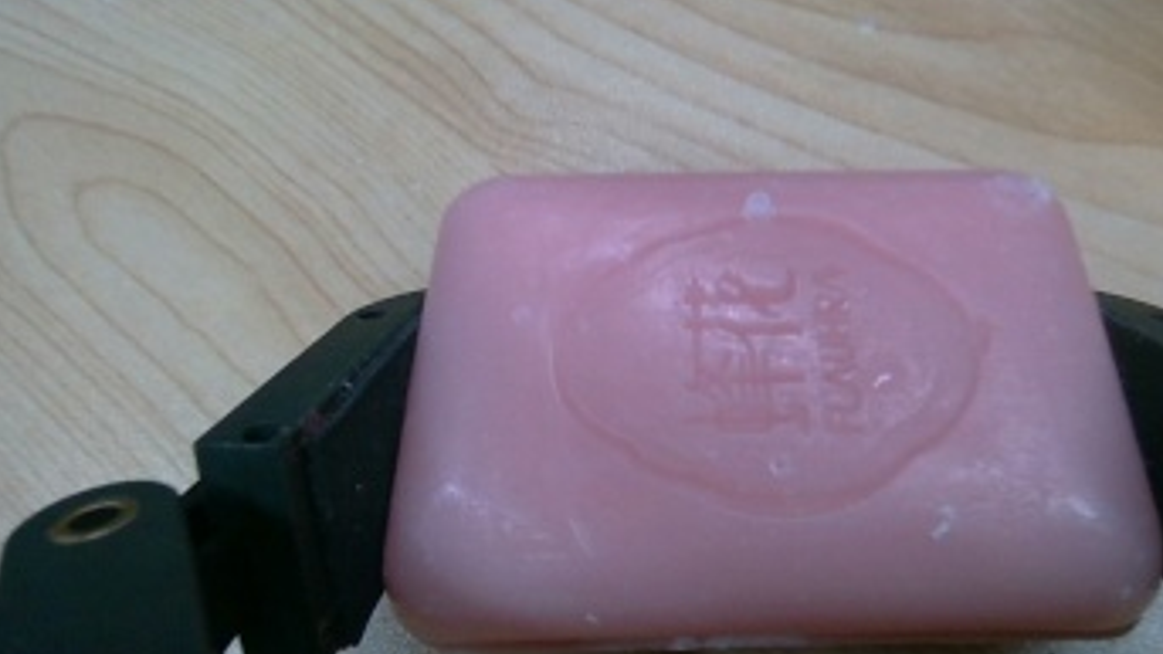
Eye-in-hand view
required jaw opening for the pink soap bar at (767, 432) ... 2 in
